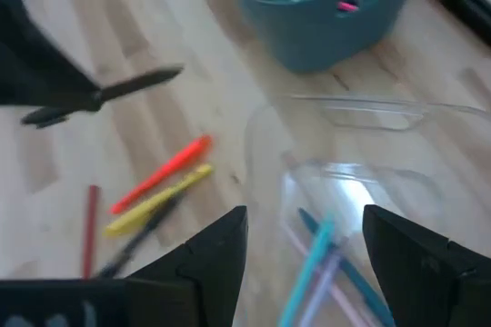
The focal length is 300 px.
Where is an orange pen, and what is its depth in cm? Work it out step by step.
Location: (163, 173)
Opposite edges: (112, 213), (210, 138)
Size in the image = sqrt((210 - 112)^2 + (213 - 138)^2) = 123 px
Real size ≈ 13.6 cm
Distance from the camera = focal length * real size / size in the image = 300 * 13.6 / 123 = 33.2 cm
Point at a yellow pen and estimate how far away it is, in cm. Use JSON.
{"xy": [159, 202], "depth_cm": 31.3}
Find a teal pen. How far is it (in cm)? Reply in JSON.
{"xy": [310, 259], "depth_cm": 25.4}
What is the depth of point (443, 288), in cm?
6.2
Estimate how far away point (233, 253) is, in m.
0.083
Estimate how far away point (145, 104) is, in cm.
36.5
